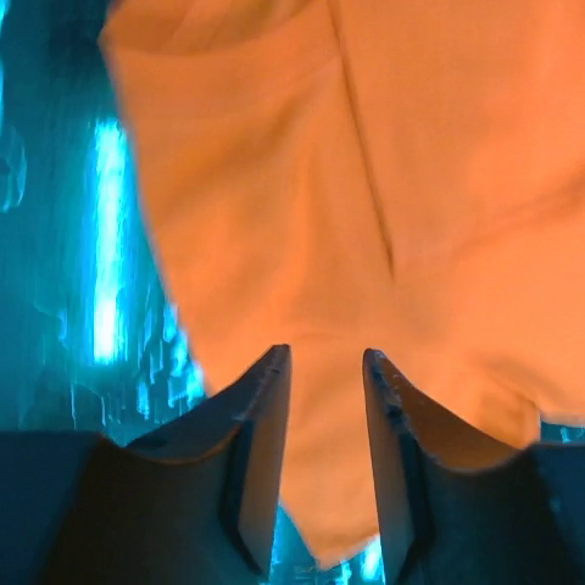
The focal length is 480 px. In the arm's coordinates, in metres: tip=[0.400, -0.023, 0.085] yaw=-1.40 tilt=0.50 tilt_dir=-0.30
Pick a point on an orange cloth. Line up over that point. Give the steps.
Orange cloth: pixel (469, 188)
Spot straight below the gripper: (287, 271)
Error right in the picture ≈ 0.086 m
Error up in the picture ≈ 0.035 m
Picture right, in the arm's axes = (cos(yaw), sin(yaw)) = (cos(-1.40), sin(-1.40)) = (0.170, -0.985)
Picture up, in the arm's axes = (-sin(yaw), cos(yaw)) = (0.985, 0.170)
Move = error right · picture right + error up · picture up = 0.086 · (0.170, -0.985) + 0.035 · (0.985, 0.170) = (0.049, -0.079) m
New position = tip + move = (0.400, -0.023) + (0.049, -0.079) = (0.449, -0.102) m
Length of the move = √(0.049² + (-0.079)²) = 0.093 m
Lined up already (within 0.02 m)? 0.093 ≥ 0.02, so no
